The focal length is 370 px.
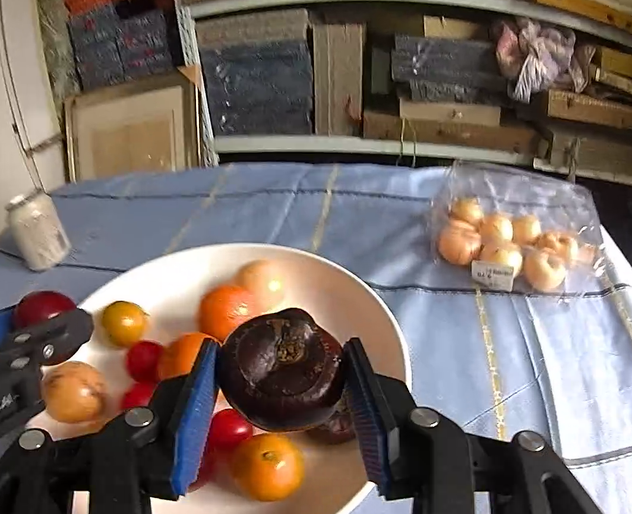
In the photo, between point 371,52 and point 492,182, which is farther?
point 371,52

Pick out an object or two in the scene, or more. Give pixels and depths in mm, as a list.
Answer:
- wrinkled dark brown fruit (280, 378): 108 mm

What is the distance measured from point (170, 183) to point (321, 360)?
48.1 centimetres

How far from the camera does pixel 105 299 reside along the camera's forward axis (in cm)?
26.8

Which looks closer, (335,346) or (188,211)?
(335,346)

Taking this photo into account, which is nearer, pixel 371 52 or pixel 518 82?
pixel 518 82

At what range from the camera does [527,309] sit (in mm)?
280

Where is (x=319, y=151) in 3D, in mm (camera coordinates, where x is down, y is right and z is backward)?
(-369, 17, -1251)

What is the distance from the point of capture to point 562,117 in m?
0.874

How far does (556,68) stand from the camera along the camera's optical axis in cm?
83.7

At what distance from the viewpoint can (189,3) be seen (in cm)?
97.0

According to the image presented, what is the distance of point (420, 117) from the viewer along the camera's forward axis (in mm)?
1096

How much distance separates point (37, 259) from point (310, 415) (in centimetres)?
40.8

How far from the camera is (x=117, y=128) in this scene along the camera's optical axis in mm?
1177

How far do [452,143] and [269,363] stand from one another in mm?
1182

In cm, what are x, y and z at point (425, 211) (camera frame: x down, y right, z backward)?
(-5.3, 12.8, -41.0)

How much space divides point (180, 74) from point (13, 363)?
125.9 centimetres

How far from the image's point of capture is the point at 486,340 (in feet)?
0.850
